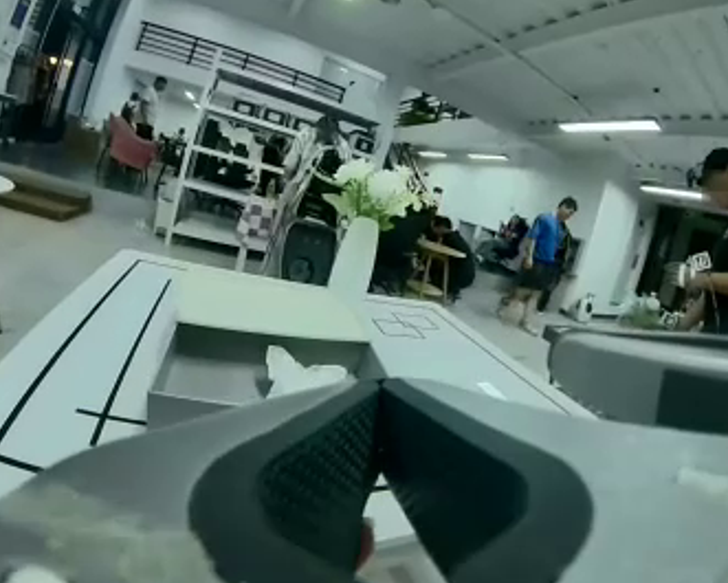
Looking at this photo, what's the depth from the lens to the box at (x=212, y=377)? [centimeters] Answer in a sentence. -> Relative to the camera, the box at (x=212, y=377) sits at a depth of 36 centimeters.
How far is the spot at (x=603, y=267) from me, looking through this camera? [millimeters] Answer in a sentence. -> The spot at (x=603, y=267) appears at a camera distance of 4195 millimeters.
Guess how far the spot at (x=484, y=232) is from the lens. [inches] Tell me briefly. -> The spot at (x=484, y=232) sits 184 inches from the camera.
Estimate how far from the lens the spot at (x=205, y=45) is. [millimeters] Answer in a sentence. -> From where the picture was taken, the spot at (x=205, y=45) is about 3105 millimeters away.
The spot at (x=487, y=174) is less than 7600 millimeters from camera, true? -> yes
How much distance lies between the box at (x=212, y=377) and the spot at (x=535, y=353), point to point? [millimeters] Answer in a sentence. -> The straight-line distance between the box at (x=212, y=377) and the spot at (x=535, y=353) is 3065 millimeters.
